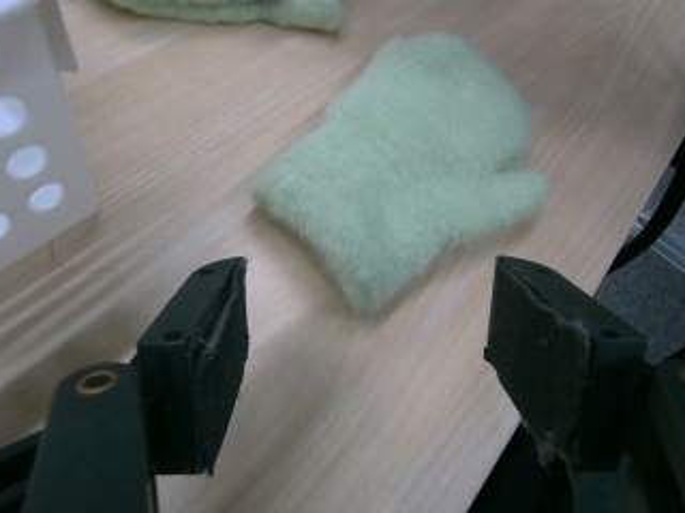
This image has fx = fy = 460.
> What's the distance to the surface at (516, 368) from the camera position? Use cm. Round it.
~9 centimeters
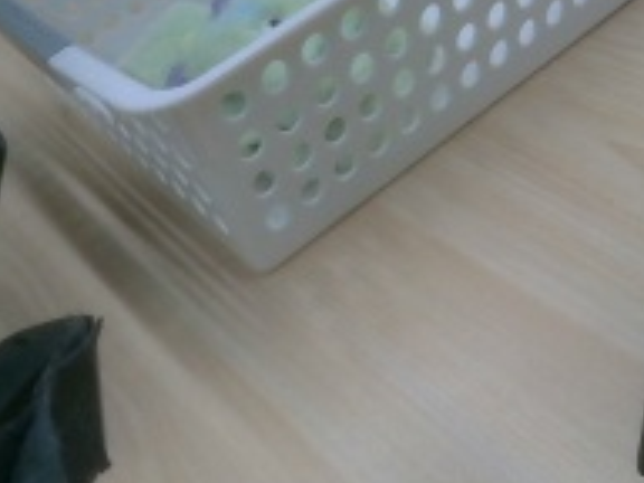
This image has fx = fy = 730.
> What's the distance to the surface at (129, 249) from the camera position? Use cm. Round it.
~29 centimeters
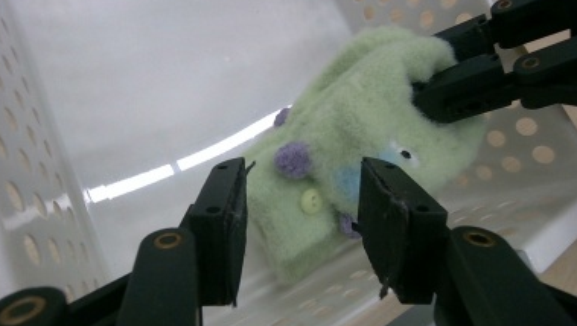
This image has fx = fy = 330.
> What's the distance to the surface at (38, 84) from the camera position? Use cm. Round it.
~15 centimeters
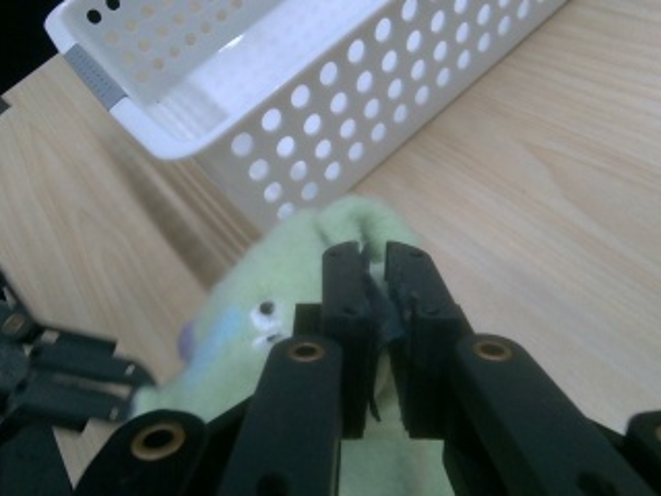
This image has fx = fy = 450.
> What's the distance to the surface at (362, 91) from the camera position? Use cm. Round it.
~19 centimeters
